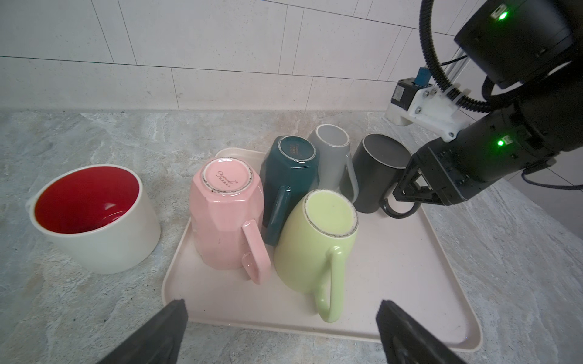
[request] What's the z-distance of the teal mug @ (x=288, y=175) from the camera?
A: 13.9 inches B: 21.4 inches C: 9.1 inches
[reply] C: 9.1 inches
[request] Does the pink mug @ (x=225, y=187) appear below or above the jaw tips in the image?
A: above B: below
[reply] A: above
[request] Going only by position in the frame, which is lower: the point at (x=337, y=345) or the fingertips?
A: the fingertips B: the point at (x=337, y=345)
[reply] B: the point at (x=337, y=345)
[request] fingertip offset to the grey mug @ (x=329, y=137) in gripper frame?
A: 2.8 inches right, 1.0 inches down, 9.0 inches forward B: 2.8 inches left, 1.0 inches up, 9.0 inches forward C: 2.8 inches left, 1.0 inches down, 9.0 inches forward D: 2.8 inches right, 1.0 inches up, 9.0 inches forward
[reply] D: 2.8 inches right, 1.0 inches up, 9.0 inches forward
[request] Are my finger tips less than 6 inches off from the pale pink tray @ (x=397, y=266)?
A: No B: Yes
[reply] A: No
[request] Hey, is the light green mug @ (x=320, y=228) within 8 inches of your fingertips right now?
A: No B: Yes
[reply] B: Yes
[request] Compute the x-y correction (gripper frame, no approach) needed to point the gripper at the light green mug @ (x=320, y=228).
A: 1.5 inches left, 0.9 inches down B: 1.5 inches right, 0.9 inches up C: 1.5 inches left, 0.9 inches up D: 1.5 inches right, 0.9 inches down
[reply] D: 1.5 inches right, 0.9 inches down
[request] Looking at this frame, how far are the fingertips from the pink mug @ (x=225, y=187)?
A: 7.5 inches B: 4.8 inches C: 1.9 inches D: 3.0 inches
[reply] B: 4.8 inches
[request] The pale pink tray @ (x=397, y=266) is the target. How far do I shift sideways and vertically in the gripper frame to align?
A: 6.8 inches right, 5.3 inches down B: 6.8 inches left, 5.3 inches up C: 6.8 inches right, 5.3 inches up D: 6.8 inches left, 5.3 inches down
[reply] A: 6.8 inches right, 5.3 inches down
